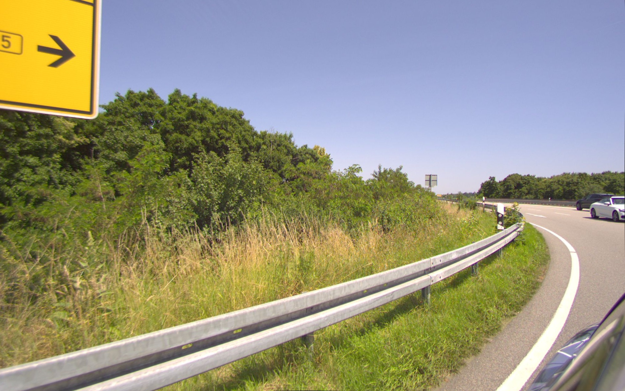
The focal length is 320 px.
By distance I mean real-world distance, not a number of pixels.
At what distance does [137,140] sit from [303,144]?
83.0 ft

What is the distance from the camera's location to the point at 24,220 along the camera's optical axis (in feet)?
19.2

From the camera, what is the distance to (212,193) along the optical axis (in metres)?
8.81

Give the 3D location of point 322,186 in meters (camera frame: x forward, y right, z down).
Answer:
(9.66, 0.43, -0.16)

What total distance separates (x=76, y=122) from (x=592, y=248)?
4473 centimetres

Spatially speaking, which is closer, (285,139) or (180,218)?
(180,218)

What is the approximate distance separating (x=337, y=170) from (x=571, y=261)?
21.4ft

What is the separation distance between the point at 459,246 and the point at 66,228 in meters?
8.25

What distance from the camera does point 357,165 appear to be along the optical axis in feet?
37.7

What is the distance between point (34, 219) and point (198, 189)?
3.00 metres

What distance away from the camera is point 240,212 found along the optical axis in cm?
783

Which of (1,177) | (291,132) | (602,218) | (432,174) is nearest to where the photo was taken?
(1,177)

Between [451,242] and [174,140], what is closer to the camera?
[451,242]

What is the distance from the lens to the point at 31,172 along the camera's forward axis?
17401mm

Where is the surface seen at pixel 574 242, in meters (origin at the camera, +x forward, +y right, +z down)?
(10.06, 8.27, 1.53)

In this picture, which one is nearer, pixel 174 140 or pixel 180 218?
pixel 180 218

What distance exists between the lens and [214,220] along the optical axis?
23.8 feet

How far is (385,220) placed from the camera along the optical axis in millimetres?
10809

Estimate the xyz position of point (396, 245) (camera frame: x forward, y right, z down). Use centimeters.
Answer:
(821, 223, 130)

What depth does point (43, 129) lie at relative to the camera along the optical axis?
61.3ft

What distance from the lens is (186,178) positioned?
25.5 ft

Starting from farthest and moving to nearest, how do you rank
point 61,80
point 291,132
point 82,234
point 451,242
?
point 291,132, point 451,242, point 82,234, point 61,80

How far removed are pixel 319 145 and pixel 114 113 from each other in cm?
2910
